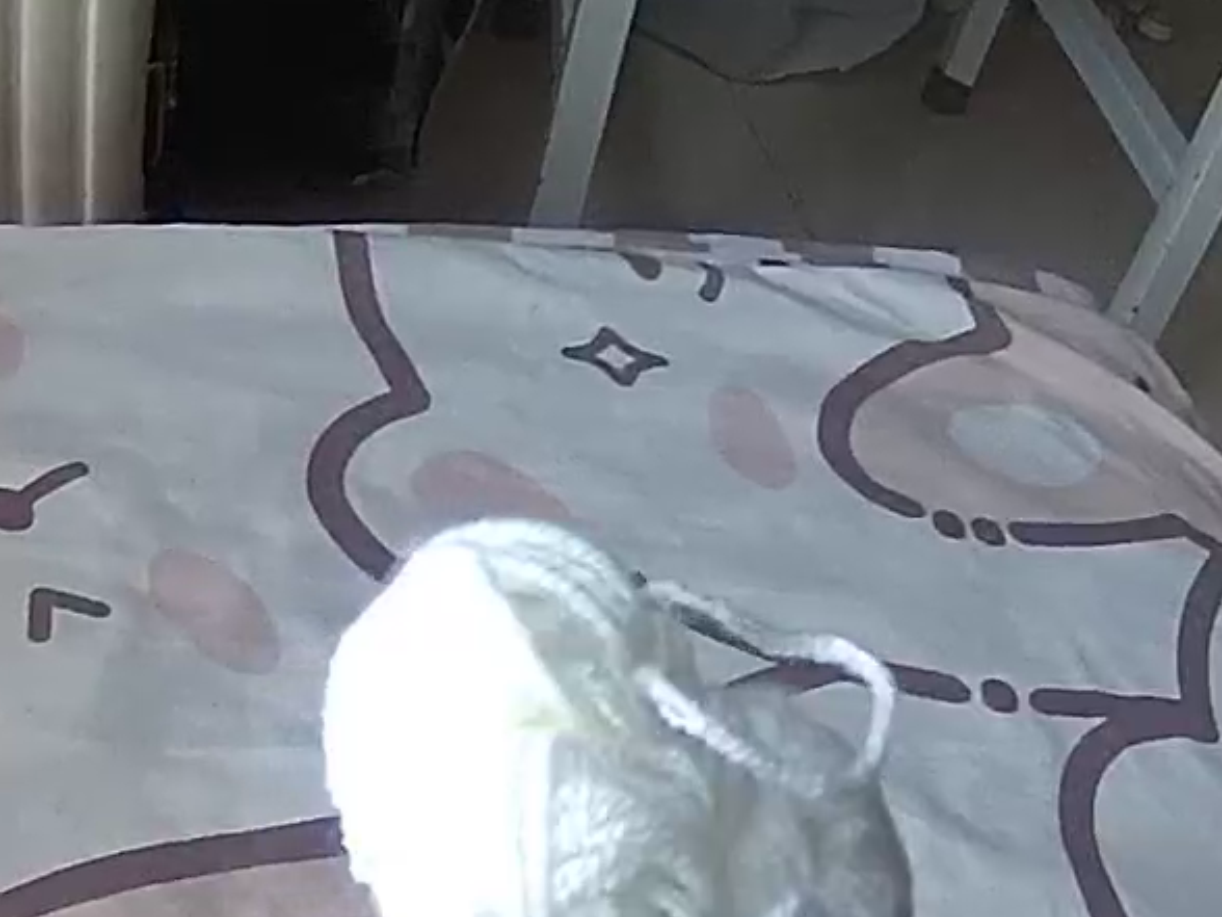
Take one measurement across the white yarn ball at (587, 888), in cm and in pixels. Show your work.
Actual span ≈ 4.8 cm
Edges: (377, 905), (905, 864)
Span in the image = √((905 - 377)² + (905 - 864)²) = 530 px
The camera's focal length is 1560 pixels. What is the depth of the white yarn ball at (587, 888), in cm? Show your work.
Distance = focal length × actual span / span in the image = 1560 × 4.8 / 530 = 14.1 cm
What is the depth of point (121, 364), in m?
0.48
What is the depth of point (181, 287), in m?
0.51
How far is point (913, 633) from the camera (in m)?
0.49
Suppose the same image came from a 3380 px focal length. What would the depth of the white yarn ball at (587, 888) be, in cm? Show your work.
Distance = focal length × actual span / span in the image = 3380 × 4.8 / 530 = 30.6 cm
